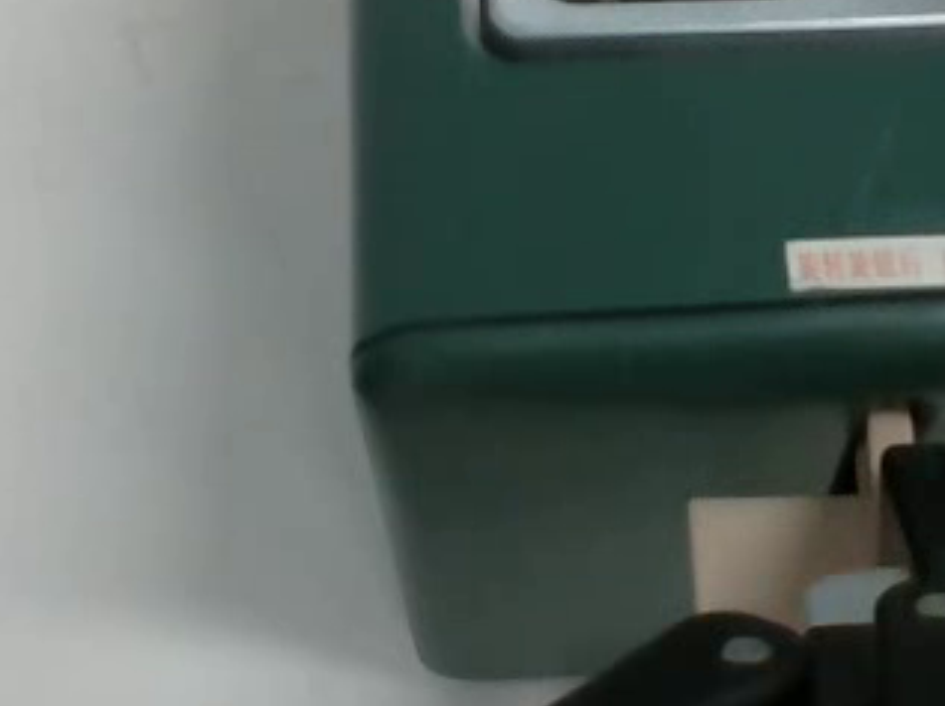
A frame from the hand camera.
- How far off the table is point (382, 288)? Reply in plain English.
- Relative to the table, the height of point (382, 288) is 6.1 in.
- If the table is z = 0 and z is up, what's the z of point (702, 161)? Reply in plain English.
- Measured up from the table, point (702, 161) is at 6.2 in.
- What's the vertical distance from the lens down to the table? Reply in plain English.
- The camera is 13.3 in above the table.
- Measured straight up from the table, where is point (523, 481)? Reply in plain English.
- Measured up from the table, point (523, 481) is at 4.8 in.
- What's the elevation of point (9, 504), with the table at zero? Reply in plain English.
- Point (9, 504) is 0.0 in above the table.
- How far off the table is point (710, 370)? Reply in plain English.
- Point (710, 370) is 6.0 in above the table.
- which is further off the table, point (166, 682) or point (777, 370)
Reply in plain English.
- Of point (166, 682) and point (777, 370), point (777, 370) is higher.
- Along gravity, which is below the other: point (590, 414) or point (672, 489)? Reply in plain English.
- Of point (590, 414) and point (672, 489), point (672, 489) is lower.
